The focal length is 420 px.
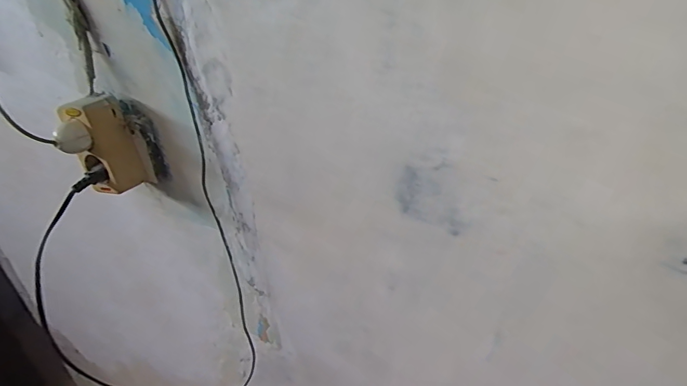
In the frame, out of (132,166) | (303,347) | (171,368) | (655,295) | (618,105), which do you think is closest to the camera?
(618,105)

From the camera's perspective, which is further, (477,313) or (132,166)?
(132,166)

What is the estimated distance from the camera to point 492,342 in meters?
0.420

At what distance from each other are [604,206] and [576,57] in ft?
0.370

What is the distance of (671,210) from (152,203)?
565 mm

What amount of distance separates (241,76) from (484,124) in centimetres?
22.4

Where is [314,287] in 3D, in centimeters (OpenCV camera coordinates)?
(-3.6, 11.4, 50.5)

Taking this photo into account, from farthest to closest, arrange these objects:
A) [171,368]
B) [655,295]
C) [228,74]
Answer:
[171,368] > [228,74] > [655,295]

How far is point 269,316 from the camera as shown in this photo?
1.853 feet

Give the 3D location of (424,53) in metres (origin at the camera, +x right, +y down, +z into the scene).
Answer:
(0.061, -0.105, 0.313)

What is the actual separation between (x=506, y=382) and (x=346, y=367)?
8.01 inches

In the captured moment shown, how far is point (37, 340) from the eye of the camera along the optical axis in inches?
61.42

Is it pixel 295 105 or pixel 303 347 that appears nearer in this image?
pixel 295 105

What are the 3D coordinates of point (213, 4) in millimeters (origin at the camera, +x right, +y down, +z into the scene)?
(-114, -166, 366)

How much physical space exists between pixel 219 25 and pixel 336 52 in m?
0.119

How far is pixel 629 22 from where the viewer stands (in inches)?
10.08

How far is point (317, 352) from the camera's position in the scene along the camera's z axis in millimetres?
561

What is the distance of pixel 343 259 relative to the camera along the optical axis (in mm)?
454

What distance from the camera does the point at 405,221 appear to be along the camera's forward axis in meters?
0.392

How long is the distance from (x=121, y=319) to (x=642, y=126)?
36.04 inches

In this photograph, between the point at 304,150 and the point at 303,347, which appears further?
the point at 303,347

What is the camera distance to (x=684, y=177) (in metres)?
0.278

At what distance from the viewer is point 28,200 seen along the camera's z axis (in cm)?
90.5
